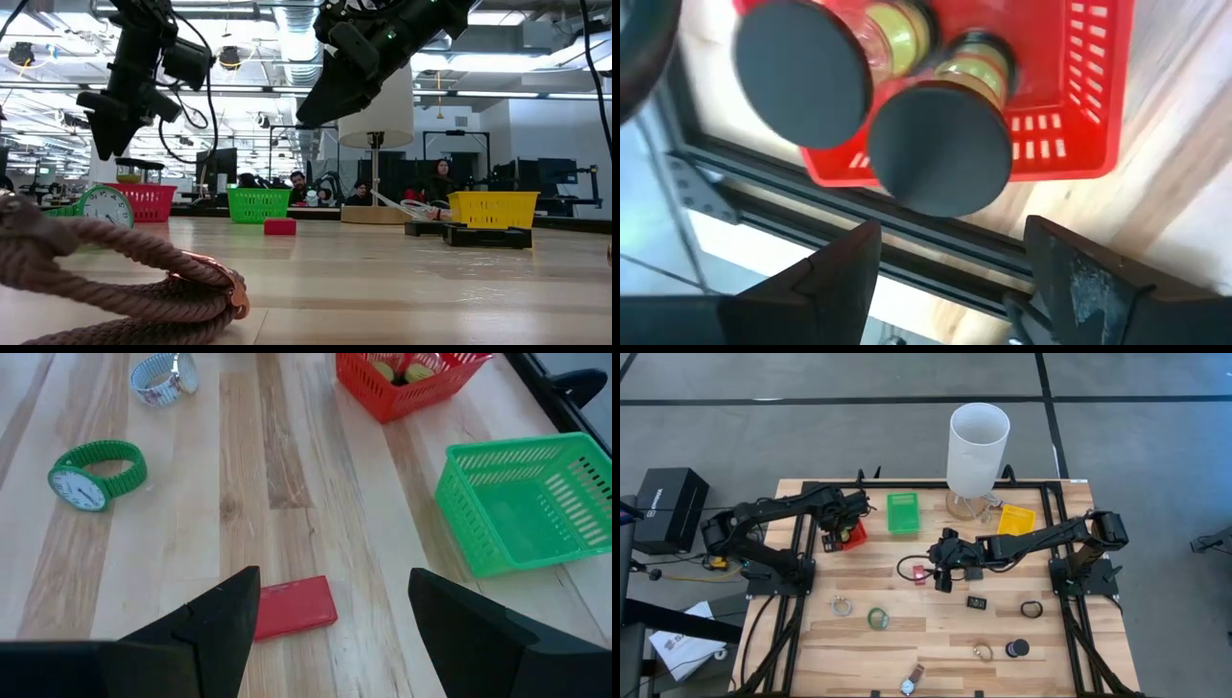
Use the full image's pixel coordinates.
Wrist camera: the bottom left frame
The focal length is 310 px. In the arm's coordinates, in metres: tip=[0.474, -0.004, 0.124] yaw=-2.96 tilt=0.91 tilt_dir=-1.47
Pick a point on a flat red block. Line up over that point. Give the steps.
Flat red block: at (291, 611)
Spot straight below the gripper: (302, 649)
Offset right in the image ≈ -0.010 m
Offset up in the image ≈ 0.022 m
Image right, in the arm's axes = (cos(yaw), sin(yaw)) = (cos(-2.96), sin(-2.96)) = (-0.984, -0.181)
Image up, in the arm's axes = (-sin(yaw), cos(yaw)) = (0.181, -0.984)
Move = offset right × image right + offset up × image up = -0.010 × (-0.984, -0.181) + 0.022 × (0.181, -0.984) = (0.014, -0.020) m
Goal = tip + move = (0.474, -0.004) + (0.014, -0.020) = (0.488, -0.024) m
Distance to move = √(0.014² + (-0.020)²) = 0.024 m
Lined up before moving (within 0.02 m)? 0.024 ≥ 0.02, so no
